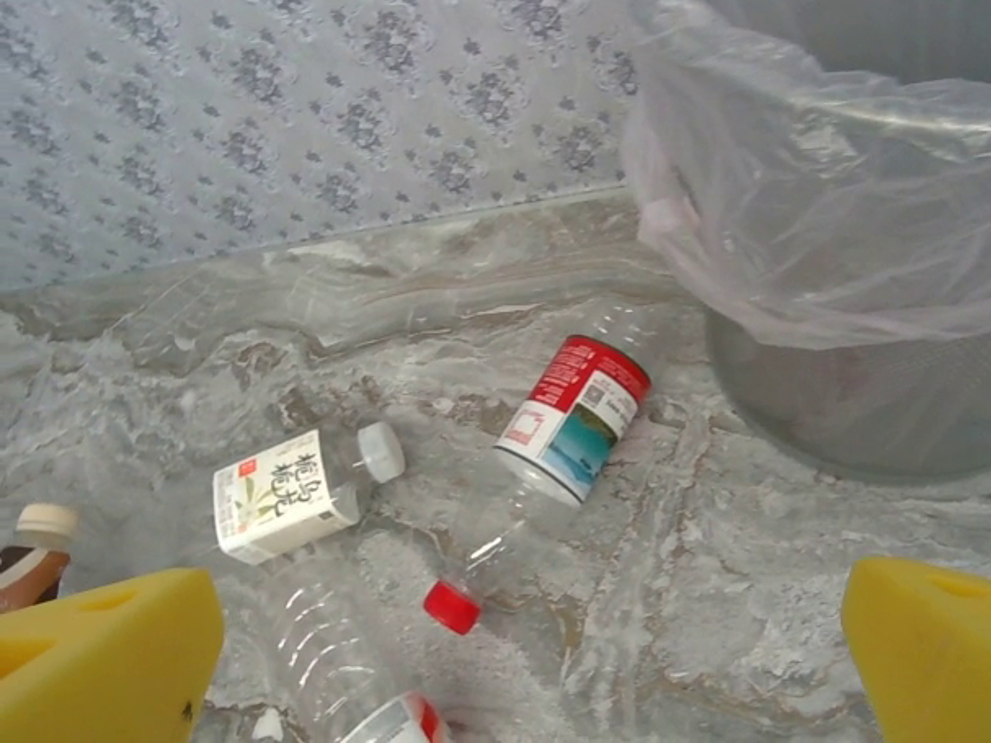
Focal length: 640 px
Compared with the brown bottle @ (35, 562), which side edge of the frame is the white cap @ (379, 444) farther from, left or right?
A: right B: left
B
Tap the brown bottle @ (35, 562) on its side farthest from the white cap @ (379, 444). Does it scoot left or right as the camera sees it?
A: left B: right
B
